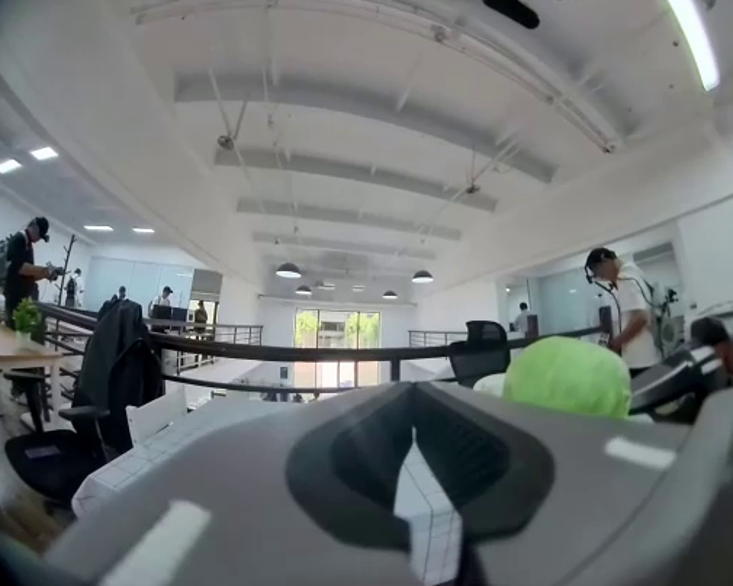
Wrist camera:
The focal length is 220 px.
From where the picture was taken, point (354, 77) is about one hundred seventy-three centimetres away.
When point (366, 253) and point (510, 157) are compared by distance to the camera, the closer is point (510, 157).
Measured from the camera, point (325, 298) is six hundred thirty centimetres away.
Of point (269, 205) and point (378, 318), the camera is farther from point (378, 318).
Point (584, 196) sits two hundred twenty-two centimetres from the camera.
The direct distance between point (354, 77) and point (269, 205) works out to three hundred twenty centimetres.
